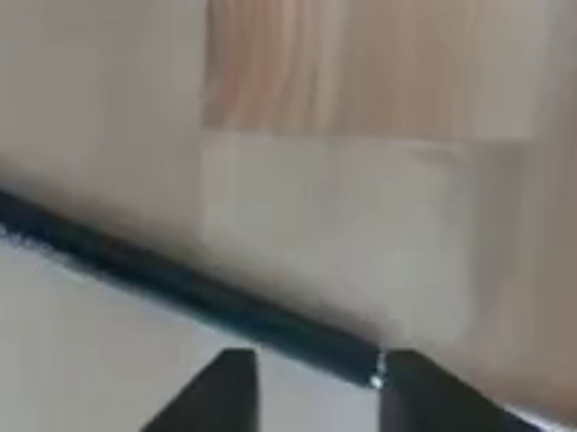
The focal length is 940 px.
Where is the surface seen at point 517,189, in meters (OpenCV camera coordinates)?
(0.031, -0.004, 0.130)

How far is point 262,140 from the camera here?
125mm

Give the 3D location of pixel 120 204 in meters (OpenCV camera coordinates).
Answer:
(-0.023, -0.002, 0.127)

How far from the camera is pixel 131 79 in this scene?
0.12 meters

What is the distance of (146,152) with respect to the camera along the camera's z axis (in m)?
0.12

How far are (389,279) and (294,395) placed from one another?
0.076ft

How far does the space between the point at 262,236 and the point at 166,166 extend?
16mm

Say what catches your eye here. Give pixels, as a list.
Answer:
- silver ferrule [378, 366]

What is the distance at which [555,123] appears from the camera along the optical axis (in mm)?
127

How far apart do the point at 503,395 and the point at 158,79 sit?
7.0 cm

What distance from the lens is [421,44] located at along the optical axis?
0.398ft

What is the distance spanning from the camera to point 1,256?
12.8 cm

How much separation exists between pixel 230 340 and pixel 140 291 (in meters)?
0.01

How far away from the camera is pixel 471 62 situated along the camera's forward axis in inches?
4.83

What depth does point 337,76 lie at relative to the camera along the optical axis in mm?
122
